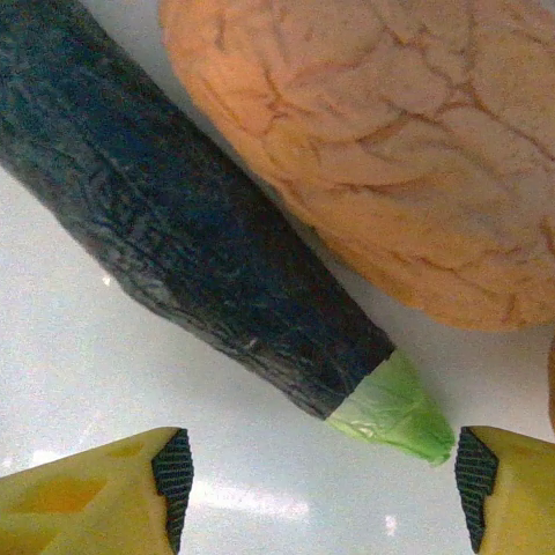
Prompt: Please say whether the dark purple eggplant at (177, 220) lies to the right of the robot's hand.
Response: No.

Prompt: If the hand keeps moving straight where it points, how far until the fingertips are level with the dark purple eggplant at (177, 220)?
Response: Still 6 millimeters.

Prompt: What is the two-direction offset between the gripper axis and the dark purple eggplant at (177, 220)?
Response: Move the gripper 26 millimeters to the left and 47 millimeters up.

